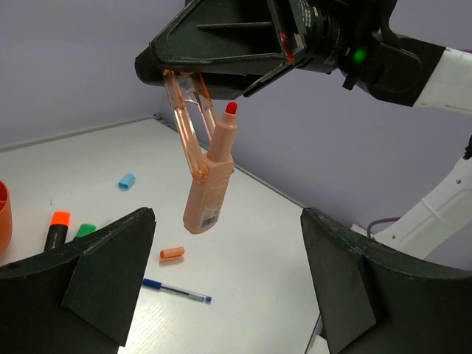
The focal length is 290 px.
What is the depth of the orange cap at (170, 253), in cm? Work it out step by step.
Actual size ≈ 4.0 cm
Edges: (160, 255), (184, 252)
Apparent size = √((184 - 160)² + (255 - 252)²) = 24 px
Distance from the camera = focal length · actual size / apparent size = 290 · 4.0 / 24 = 48.3 cm
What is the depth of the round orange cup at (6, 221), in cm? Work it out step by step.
Actual size ≈ 8.7 cm
Edges: (6, 186), (6, 248)
Apparent size = 248 - 186 = 62 px
Distance from the camera = focal length · actual size / apparent size = 290 · 8.7 / 62 = 40.7 cm
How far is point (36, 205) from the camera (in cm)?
51.3
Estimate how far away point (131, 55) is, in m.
0.79
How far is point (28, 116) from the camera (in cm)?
64.3
